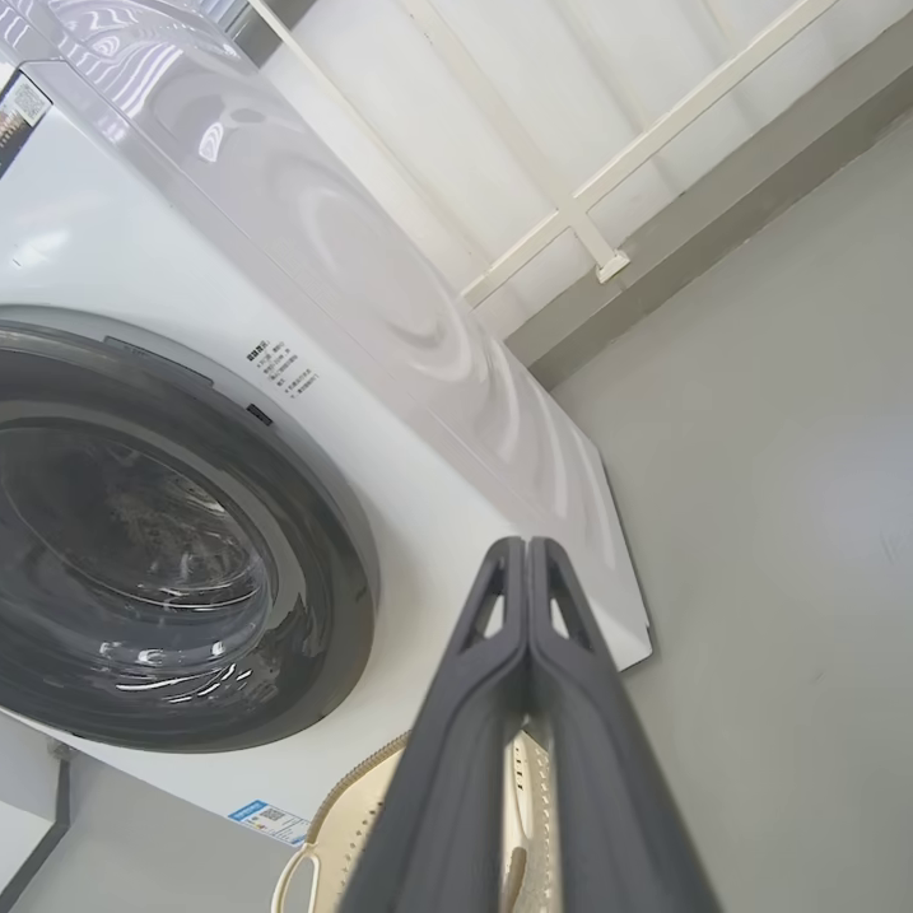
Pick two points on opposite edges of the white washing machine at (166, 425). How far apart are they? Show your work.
Physical span ~ 65.1 cm
Edge pixels: (21, 715), (313, 135)
Apparent span = sqrt((313 - 21)**2 + (715 - 135)**2) = 649 px
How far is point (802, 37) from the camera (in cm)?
113.4
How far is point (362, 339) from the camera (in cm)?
49.8
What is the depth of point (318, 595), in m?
0.510
